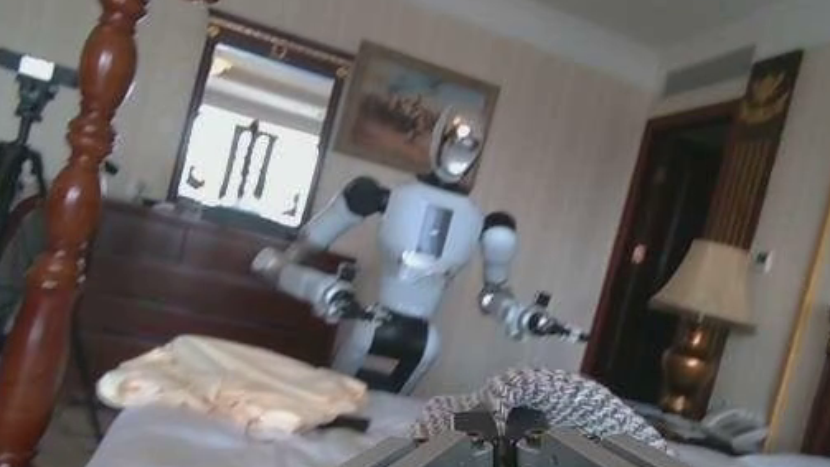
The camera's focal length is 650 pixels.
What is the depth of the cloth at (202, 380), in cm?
131.7
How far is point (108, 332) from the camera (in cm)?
287.0
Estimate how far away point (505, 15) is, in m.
3.700
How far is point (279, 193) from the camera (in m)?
3.414
